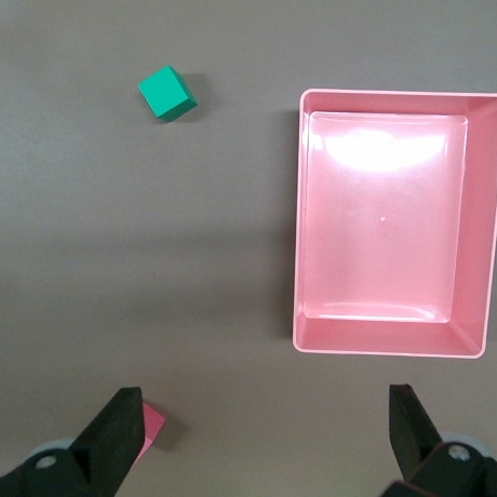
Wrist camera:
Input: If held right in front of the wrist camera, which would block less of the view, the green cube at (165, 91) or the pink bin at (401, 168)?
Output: the green cube
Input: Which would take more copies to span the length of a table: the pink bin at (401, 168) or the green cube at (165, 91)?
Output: the green cube
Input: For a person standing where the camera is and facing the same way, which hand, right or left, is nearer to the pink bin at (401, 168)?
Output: right
